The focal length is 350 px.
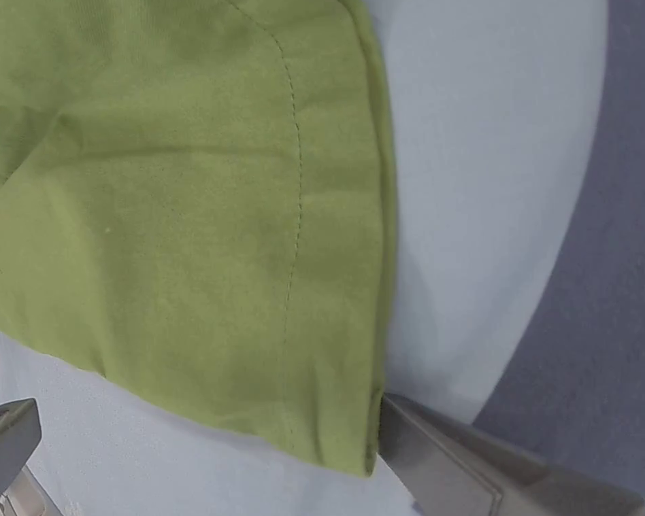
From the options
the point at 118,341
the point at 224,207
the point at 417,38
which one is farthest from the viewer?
the point at 118,341

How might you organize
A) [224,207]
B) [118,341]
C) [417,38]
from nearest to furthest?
[417,38], [224,207], [118,341]

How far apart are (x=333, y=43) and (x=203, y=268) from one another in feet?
0.241

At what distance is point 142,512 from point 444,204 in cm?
20.6

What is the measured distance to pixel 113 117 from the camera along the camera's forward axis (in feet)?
0.354

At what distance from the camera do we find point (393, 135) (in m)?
0.080

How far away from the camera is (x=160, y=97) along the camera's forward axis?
9.9 centimetres

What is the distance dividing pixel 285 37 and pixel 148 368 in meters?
0.118

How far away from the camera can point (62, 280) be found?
0.454 ft

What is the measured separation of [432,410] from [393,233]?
41mm

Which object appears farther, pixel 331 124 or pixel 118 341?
pixel 118 341

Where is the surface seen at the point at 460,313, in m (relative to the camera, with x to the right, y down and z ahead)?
(0.030, 0.012, 0.078)

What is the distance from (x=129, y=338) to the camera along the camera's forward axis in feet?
0.390

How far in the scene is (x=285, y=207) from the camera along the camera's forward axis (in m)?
0.093

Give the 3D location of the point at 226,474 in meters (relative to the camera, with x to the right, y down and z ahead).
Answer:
(-0.030, 0.081, 0.117)

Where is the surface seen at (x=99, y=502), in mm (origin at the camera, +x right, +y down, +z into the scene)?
(-136, 176, 182)

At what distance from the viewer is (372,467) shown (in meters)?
0.089

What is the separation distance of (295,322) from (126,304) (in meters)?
0.069

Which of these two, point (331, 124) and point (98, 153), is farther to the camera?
point (98, 153)

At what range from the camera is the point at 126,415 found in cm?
15.0

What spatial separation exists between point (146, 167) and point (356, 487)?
0.119 metres

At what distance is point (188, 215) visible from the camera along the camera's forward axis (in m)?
0.104

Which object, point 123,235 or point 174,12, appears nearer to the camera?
point 174,12
